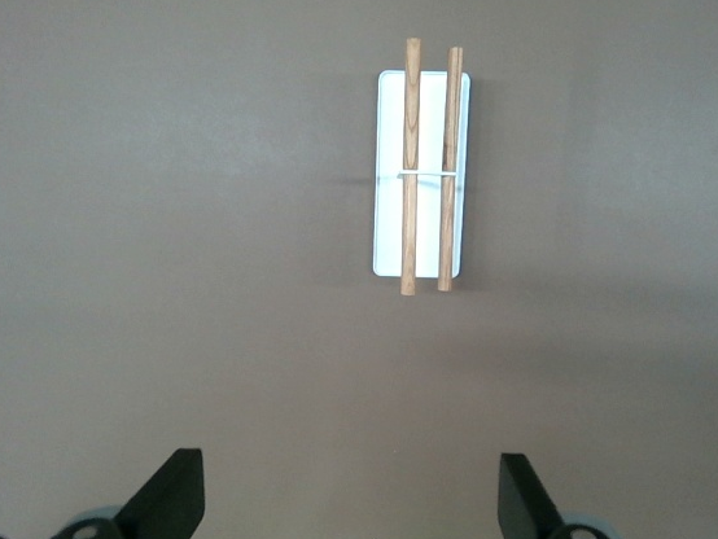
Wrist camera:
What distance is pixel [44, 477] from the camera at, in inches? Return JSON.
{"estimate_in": 27.6}
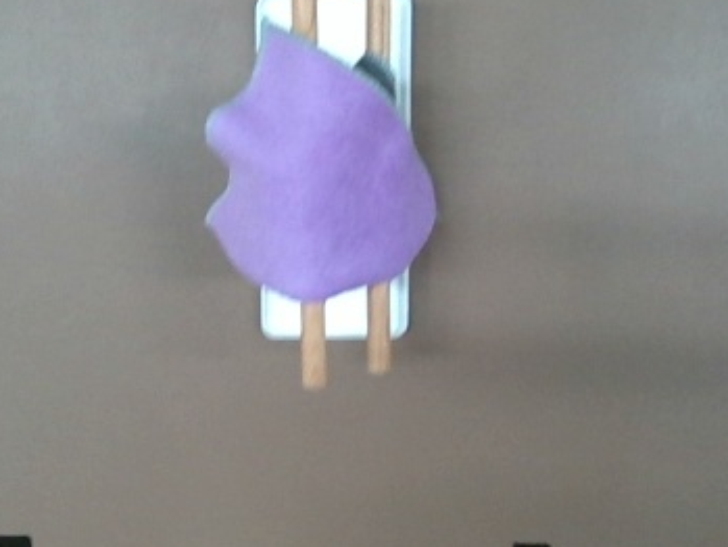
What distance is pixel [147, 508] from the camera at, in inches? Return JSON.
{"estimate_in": 24.1}
